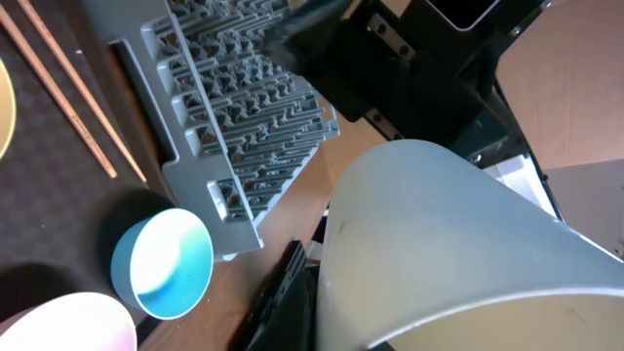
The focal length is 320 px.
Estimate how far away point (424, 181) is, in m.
0.089
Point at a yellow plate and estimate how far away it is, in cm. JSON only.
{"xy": [7, 97], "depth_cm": 25.4}
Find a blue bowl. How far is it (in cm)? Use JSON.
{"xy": [161, 264], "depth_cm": 38.9}
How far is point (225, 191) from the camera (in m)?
0.413
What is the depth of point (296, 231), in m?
0.753
